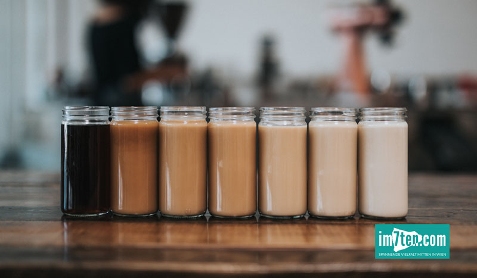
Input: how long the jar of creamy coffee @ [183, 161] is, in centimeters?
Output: 14.0cm
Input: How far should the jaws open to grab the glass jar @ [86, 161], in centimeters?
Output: 6.0cm
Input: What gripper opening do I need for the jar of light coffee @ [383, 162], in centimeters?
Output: 6.1cm
